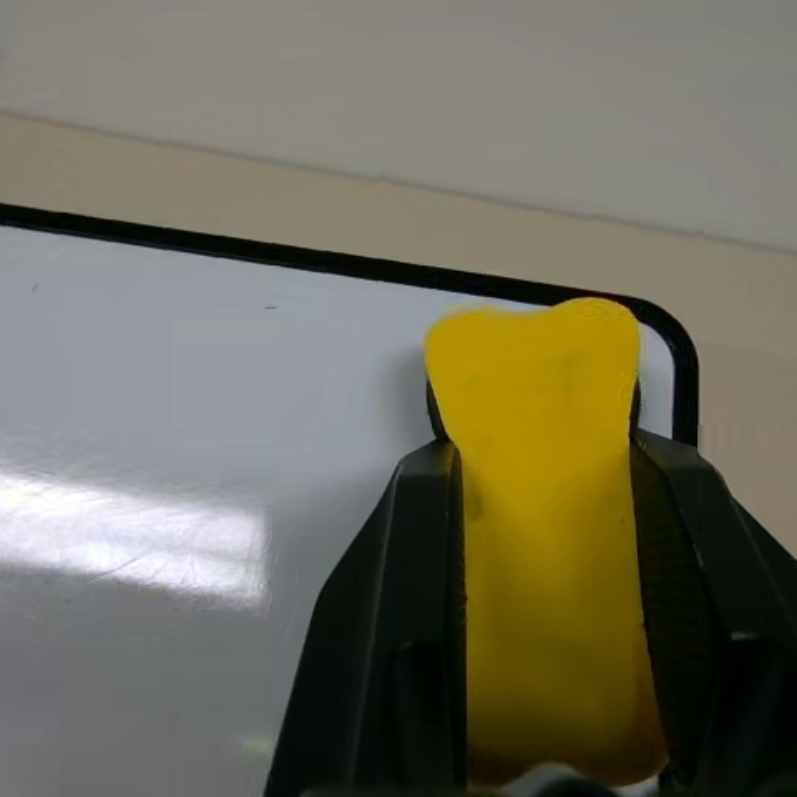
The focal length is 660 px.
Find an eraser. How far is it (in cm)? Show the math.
Pixel: (543, 550)
Endpoints: (530, 310), (559, 759)
Span in pixels = √((559 − 530)² + (759 − 310)²) = 450 px
True span ≈ 6.6 cm
Depth = focal length × true span / span in pixels = 660 × 6.6 / 450 = 9.7 cm
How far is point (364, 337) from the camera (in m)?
0.123
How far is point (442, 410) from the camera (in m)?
0.103
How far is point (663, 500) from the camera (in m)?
0.082
